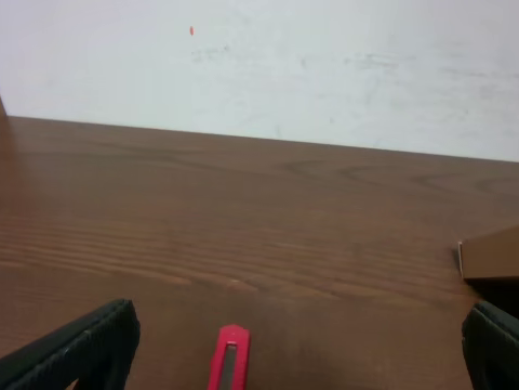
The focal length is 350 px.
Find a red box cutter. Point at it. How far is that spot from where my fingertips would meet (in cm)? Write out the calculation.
Where the fingertips would meet: pixel (294, 320), depth ≈ 9.5 cm
Red box cutter: pixel (228, 362), depth ≈ 25.7 cm
Ahead = object depth - fingertip depth = 25.7 - 9.5 = 16.2 cm
Right of the fingertips ≈ -5.0 cm
Down from the fingertips ≈ 8.9 cm
Distance = sqrt(ahead^2 + right^2 + down^2) = sqrt(16.2^2 + (-5.0)^2 + 8.9^2) = 19.1 cm
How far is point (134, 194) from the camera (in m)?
0.441
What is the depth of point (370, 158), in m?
0.576
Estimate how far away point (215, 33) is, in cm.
52.3
